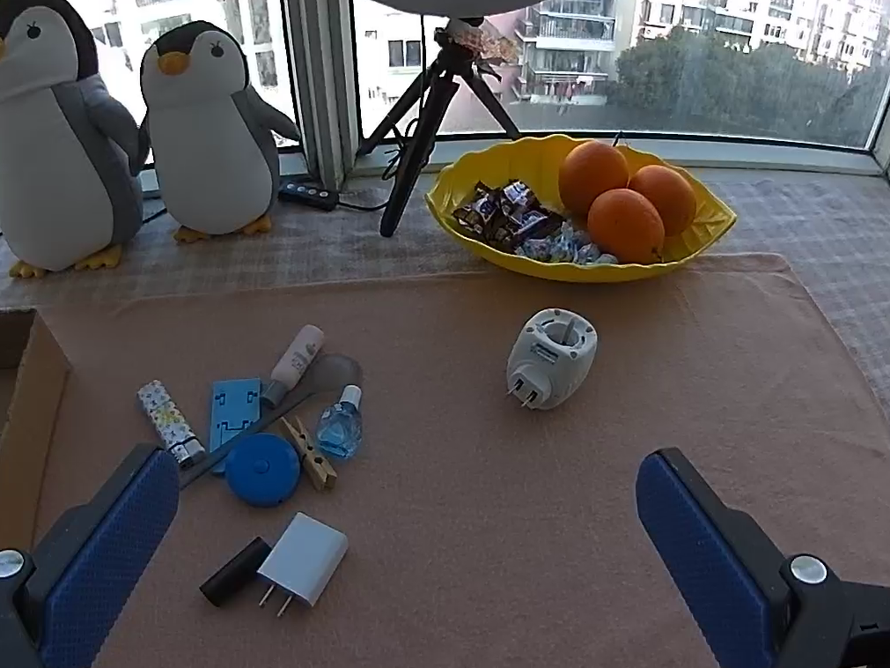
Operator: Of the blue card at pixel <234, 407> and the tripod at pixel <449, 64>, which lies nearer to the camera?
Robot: blue card
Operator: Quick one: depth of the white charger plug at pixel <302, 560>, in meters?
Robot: 0.281
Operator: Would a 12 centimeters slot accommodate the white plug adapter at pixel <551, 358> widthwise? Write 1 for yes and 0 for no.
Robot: 1
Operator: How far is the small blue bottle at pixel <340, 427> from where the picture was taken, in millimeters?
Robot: 359
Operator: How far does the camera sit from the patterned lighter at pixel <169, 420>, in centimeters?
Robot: 36.6
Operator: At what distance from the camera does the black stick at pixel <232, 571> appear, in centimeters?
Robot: 28.3
